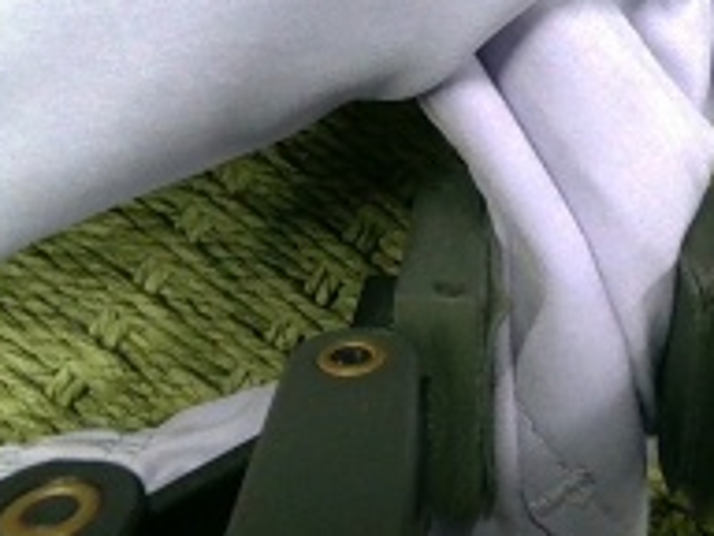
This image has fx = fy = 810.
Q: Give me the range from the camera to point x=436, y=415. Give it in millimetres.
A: 81 millimetres
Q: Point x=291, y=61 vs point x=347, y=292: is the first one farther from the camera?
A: no
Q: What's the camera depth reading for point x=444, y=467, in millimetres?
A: 83 millimetres
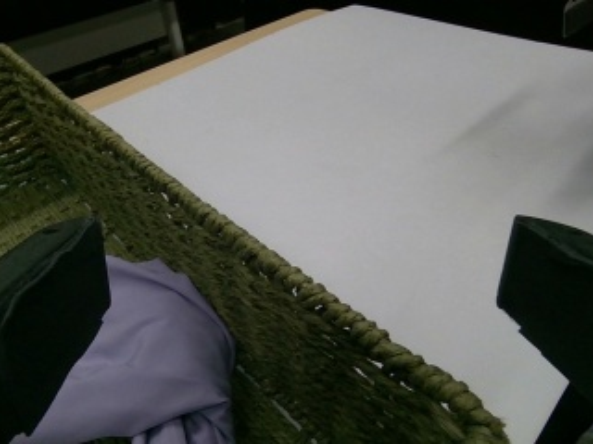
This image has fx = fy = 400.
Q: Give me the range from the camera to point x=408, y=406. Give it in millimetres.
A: 116 millimetres
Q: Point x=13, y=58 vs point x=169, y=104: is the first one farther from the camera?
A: no
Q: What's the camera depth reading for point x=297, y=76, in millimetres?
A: 494 millimetres
